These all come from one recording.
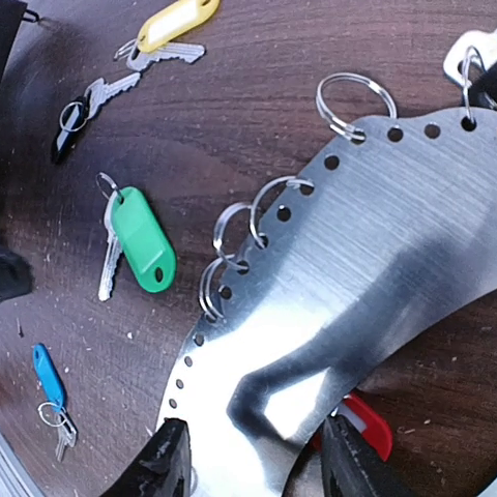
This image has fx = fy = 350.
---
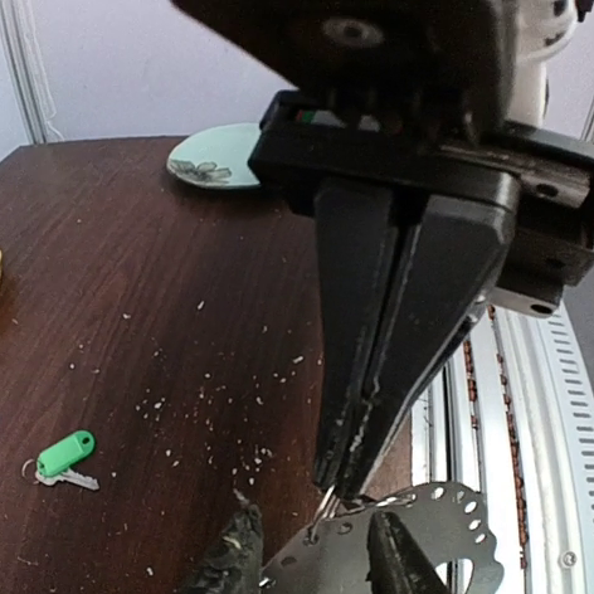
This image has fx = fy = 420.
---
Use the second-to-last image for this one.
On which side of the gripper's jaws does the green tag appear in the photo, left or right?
left

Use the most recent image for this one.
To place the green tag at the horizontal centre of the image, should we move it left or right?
right

